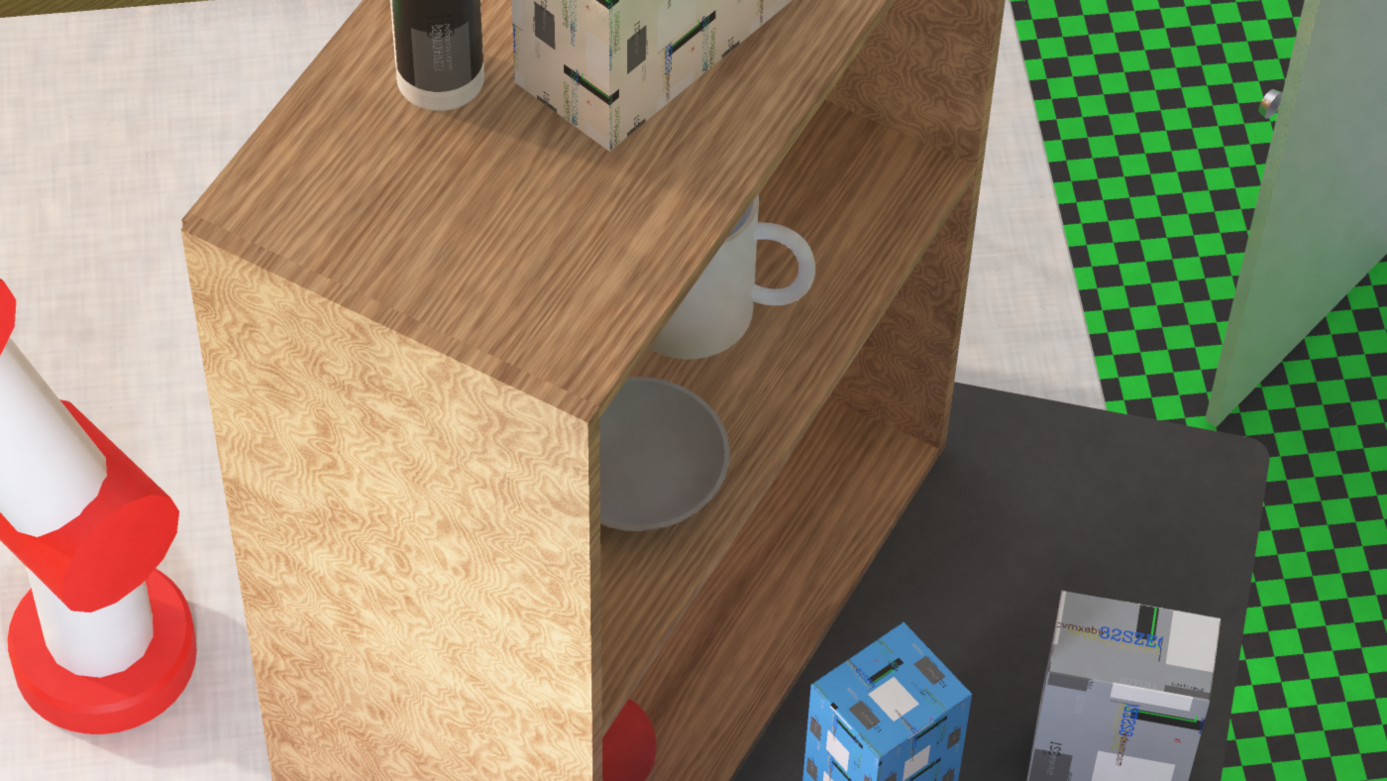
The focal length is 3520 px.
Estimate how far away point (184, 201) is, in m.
2.59
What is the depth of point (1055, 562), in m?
2.42
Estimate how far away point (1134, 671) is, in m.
2.18
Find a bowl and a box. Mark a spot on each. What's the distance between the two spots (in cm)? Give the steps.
Bowl: pixel (658, 455), depth ≈ 207.0 cm
Box: pixel (1122, 692), depth ≈ 218.4 cm
Difference in the image plane ≈ 32.4 cm
Depth difference = 218.4 − 207.0 = 11.4 cm
Distance = √(difference in the image plane² + depth difference²) = √(32.4² + 11.4²) = 34.3 cm
